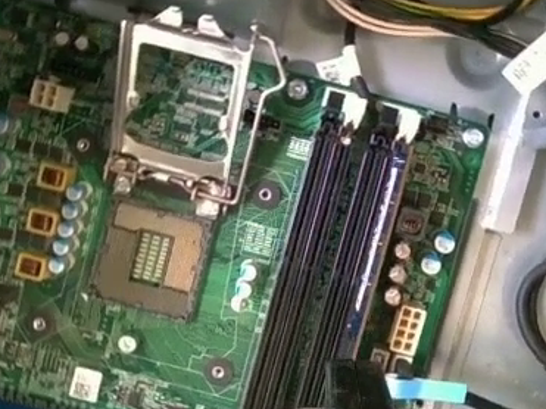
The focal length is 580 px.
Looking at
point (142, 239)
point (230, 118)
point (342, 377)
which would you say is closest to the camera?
point (342, 377)

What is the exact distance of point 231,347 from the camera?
240 millimetres

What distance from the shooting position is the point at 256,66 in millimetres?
231

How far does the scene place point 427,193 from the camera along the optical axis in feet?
0.76

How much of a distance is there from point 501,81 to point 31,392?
233 millimetres

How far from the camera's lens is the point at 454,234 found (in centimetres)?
23.1

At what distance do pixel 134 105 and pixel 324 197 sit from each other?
80 millimetres

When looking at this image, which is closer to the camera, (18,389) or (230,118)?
(230,118)

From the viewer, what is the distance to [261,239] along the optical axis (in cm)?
23.6

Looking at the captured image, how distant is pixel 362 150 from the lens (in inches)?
9.00

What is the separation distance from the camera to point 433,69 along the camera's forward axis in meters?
0.24

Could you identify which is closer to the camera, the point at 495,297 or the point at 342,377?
the point at 342,377

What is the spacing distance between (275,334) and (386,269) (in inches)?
2.00

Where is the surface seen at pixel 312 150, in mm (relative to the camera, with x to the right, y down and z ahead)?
(16, -21, 226)

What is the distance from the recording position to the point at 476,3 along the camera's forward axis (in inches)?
9.18

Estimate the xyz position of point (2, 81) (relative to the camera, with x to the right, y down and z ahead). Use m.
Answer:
(-0.107, -0.049, 0.238)

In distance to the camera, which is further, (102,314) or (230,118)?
(102,314)

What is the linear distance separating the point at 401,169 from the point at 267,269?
0.07 meters

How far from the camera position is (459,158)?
0.752 ft

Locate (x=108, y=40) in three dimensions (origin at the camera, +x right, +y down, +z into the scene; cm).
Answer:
(-6.5, -6.5, 23.4)

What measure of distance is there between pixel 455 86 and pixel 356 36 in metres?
0.05

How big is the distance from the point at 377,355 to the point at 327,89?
0.349ft

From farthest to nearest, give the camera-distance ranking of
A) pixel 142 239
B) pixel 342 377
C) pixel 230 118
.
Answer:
pixel 142 239, pixel 230 118, pixel 342 377
